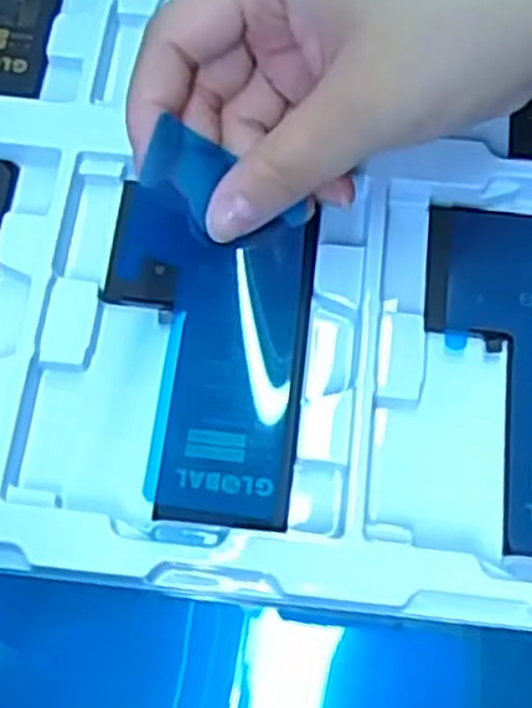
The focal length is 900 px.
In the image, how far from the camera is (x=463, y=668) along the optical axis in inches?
9.79

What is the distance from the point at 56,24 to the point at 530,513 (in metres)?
0.23

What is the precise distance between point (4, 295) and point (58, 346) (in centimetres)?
2.6

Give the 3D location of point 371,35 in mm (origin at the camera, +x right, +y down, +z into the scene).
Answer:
(27, -83, 229)

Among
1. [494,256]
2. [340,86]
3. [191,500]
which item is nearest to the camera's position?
[340,86]

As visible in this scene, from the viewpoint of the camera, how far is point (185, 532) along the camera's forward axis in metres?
0.26

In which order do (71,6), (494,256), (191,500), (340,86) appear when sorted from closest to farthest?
(340,86) → (191,500) → (494,256) → (71,6)

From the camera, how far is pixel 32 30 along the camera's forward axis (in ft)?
1.05

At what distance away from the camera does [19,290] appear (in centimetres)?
28.4

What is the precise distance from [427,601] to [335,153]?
12.6 cm

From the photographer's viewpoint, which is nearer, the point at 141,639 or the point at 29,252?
the point at 141,639

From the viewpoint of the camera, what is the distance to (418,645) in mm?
252

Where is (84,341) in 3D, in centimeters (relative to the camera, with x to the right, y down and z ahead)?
(-5.6, -0.4, 27.9)

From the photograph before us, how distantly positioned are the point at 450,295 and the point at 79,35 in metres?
0.16

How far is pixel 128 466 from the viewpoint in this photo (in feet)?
0.89

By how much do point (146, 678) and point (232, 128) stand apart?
0.16m

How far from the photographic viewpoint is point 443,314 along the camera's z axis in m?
0.28

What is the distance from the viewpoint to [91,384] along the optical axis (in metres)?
0.28

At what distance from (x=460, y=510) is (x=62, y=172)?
6.55 inches

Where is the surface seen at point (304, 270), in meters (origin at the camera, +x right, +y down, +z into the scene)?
(0.012, -0.025, 0.273)

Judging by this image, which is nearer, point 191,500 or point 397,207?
point 191,500

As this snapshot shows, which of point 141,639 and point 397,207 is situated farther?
point 397,207

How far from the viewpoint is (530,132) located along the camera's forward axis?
0.30 m
